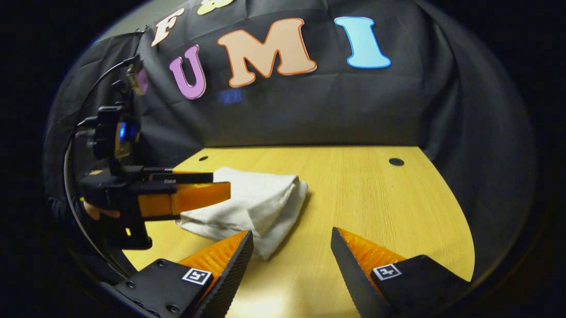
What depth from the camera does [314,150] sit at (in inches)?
25.28

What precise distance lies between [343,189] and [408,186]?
0.599ft

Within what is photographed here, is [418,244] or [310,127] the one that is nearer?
[418,244]

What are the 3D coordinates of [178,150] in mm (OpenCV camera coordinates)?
(-642, -66, 864)

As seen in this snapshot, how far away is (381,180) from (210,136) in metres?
0.773

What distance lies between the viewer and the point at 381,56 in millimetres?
364

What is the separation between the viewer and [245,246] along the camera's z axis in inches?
4.66

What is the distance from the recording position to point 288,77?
522 millimetres

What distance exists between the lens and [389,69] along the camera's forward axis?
1.278ft

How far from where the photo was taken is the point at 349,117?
548 millimetres

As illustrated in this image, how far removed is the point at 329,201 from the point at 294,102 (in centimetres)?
41.5

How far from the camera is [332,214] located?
329 mm

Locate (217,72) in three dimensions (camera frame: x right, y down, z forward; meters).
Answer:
(-0.277, -0.411, 0.563)

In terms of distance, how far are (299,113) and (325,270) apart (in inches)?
22.23

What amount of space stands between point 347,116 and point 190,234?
2.111 ft

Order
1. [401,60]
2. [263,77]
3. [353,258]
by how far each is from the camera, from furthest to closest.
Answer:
[263,77]
[401,60]
[353,258]

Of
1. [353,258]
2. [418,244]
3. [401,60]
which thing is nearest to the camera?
[353,258]

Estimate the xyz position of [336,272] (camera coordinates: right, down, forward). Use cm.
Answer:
(8.6, 20.9, 19.8)

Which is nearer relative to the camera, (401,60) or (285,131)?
(401,60)

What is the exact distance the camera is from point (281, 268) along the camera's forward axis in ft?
0.748

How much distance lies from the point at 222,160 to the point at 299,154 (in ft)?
1.158

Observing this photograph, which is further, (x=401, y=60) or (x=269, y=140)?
(x=269, y=140)

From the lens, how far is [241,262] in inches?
3.92
